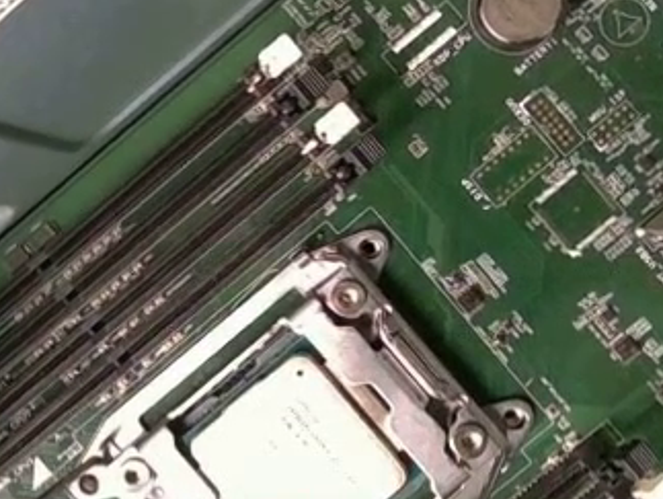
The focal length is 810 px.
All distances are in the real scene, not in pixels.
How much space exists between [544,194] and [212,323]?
8.9 centimetres

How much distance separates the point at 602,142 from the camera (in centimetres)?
20.9

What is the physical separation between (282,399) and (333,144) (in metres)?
0.063

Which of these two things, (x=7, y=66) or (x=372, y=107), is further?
(x=372, y=107)

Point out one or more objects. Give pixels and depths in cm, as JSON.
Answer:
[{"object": "green motherboard", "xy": [573, 216], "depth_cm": 21.0}, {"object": "cpu cover", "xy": [399, 358], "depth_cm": 20.2}]

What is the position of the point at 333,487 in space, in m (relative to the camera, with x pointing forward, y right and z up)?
(0.203, 0.000, -0.058)

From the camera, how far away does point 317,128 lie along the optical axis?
189 mm

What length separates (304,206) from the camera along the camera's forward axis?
20.1 cm

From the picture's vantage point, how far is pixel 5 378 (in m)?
0.203

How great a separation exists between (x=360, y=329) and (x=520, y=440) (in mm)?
49

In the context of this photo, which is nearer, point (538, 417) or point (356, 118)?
point (356, 118)

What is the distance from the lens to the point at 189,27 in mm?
176

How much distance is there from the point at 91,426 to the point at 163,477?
2.3cm

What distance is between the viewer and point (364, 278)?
0.664 feet

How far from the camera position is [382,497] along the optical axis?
0.668 ft

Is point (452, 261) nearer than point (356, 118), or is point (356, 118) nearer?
point (356, 118)

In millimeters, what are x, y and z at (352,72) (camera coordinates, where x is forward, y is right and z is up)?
(204, 5, 45)

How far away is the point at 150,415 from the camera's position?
20.5cm
